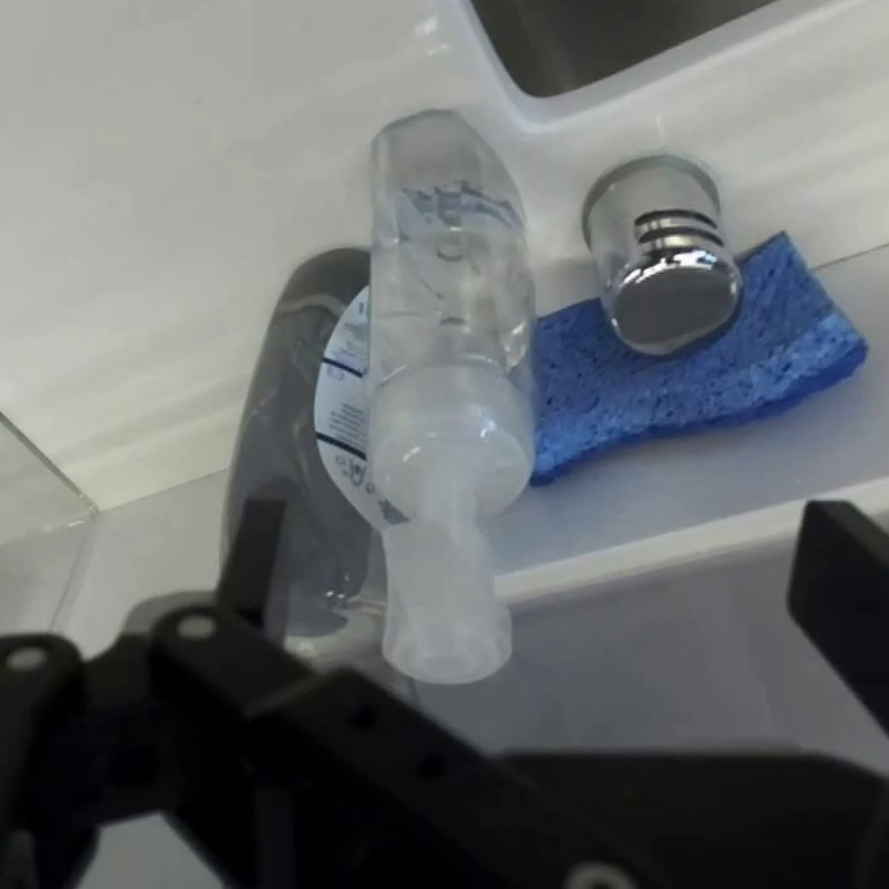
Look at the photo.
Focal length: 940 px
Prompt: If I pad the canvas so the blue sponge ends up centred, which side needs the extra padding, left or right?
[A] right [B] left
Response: A

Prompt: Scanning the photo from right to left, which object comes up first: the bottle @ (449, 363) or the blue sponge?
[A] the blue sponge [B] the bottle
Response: A

